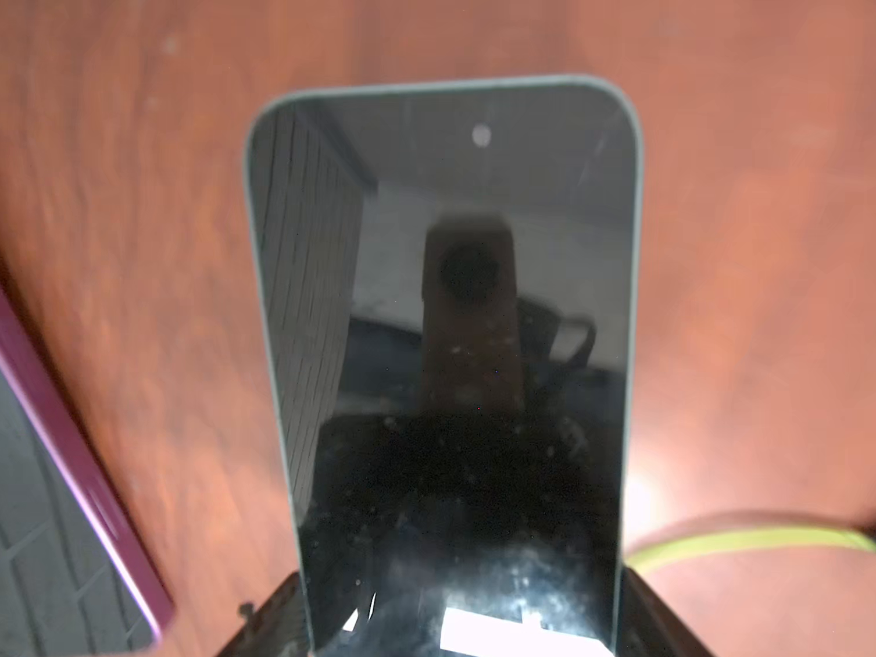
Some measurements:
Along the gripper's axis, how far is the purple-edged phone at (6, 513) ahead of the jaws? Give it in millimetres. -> 16 millimetres
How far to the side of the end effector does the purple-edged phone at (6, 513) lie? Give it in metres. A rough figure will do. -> left: 0.13 metres
